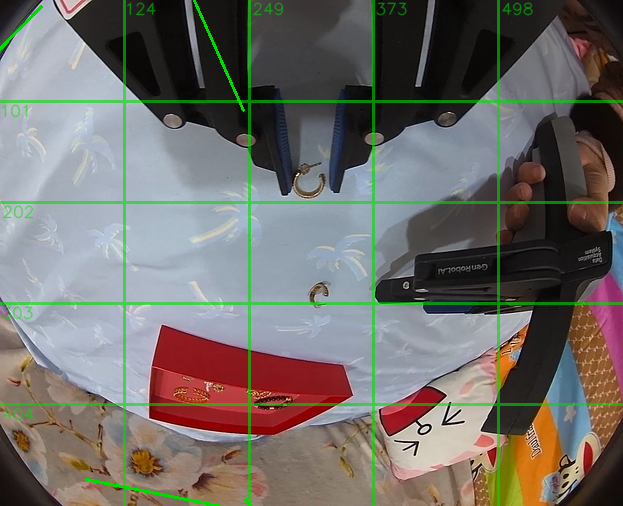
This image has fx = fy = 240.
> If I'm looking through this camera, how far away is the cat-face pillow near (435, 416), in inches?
16.5 in.
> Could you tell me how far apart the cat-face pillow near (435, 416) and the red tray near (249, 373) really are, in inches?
20.2 in.
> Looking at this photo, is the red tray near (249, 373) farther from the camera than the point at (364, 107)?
Yes.
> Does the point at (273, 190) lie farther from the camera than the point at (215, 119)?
Yes.
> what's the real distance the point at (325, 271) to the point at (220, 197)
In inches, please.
3.6 in.
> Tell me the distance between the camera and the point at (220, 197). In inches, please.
5.0 in.
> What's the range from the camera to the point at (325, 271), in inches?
6.9 in.
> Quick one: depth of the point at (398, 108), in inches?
2.4 in.
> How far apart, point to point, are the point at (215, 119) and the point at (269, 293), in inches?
5.5 in.
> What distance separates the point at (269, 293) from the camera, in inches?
7.2 in.
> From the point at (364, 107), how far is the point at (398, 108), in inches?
0.4 in.
